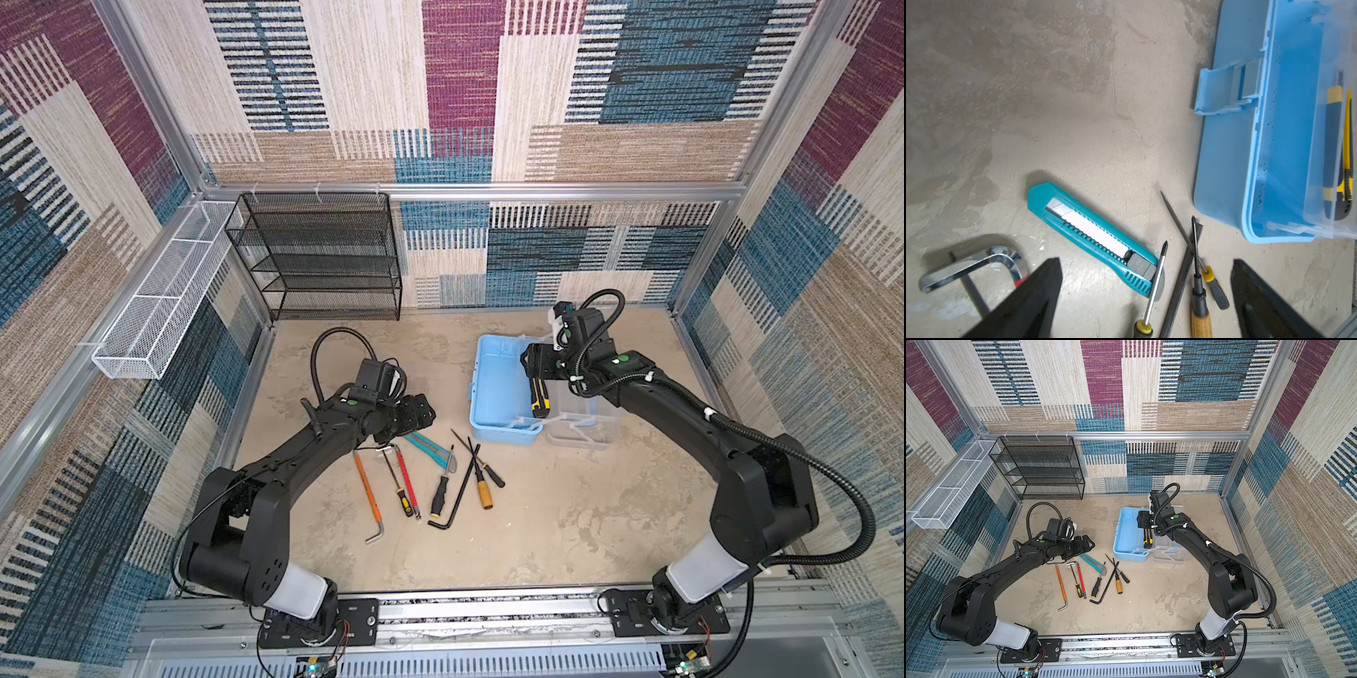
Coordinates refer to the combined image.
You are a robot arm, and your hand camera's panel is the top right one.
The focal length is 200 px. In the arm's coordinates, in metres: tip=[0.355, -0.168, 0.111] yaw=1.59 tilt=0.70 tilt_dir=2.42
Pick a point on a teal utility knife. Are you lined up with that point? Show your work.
Teal utility knife: at (1086, 228)
Going straight down, the gripper lands at: (1091, 224)
Offset right in the image ≈ -0.003 m
Offset up in the image ≈ -0.003 m
Image right, in the arm's axes = (cos(yaw), sin(yaw)) = (cos(1.59), sin(1.59)) = (-0.019, 1.000)
Image up, in the arm's axes = (-sin(yaw), cos(yaw)) = (-1.000, -0.019)
Move = offset right × image right + offset up × image up = -0.003 × (-0.019, 1.000) + (-0.003) × (-1.000, -0.019) = (0.003, -0.003) m
Target = tip + move = (0.355, -0.168) + (0.003, -0.003) = (0.358, -0.171) m
Length of the move = √(0.003² + (-0.003)²) = 0.004 m
Lined up (within 0.02 m)? 0.004 < 0.02, so yes
